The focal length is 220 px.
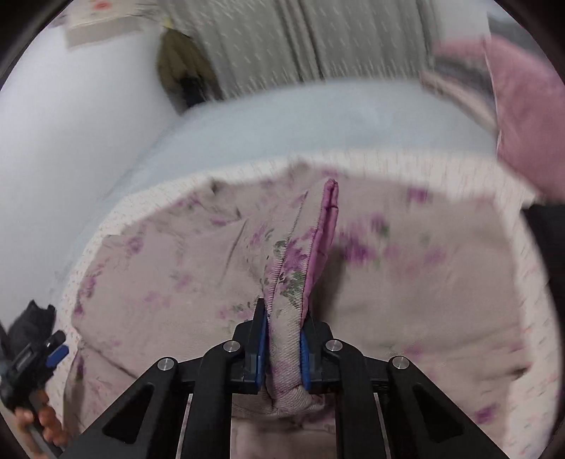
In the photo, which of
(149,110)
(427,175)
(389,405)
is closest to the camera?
(389,405)

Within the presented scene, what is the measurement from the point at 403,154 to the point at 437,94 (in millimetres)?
647

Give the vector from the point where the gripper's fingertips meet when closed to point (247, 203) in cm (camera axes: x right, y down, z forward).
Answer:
(-5.3, -10.0, 17.6)

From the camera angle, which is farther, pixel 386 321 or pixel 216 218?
pixel 216 218

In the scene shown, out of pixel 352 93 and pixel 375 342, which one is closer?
pixel 375 342

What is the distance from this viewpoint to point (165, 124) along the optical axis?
1601 millimetres

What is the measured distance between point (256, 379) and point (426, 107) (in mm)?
753

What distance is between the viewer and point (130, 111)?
1179 mm

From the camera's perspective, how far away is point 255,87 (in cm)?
169.7

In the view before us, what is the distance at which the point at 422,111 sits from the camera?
0.429 metres

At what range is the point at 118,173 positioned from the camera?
1219 millimetres

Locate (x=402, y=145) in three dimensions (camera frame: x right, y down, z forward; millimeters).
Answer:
(220, -190, 330)

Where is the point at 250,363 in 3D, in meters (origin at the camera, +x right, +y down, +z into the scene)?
(-0.012, 0.042, 0.072)

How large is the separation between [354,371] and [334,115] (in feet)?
1.932

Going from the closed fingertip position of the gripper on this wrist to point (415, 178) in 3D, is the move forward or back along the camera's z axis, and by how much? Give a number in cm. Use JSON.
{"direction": "forward", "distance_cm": 13.8}

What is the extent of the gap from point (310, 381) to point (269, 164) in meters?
0.374

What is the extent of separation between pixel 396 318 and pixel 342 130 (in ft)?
1.383

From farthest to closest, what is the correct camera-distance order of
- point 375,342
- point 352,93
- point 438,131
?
point 352,93
point 438,131
point 375,342

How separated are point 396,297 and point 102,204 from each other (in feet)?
2.971

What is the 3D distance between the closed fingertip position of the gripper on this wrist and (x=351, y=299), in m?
0.052

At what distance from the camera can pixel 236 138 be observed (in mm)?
535

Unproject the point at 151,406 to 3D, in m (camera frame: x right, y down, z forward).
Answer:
(-0.041, 0.049, 0.045)

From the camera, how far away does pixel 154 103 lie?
4.595ft

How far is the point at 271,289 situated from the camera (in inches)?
4.20

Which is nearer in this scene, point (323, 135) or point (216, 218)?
point (216, 218)

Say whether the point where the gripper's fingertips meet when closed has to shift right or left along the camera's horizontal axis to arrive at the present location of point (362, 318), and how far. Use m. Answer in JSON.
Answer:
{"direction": "right", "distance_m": 0.053}

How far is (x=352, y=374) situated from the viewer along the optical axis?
0.062 metres
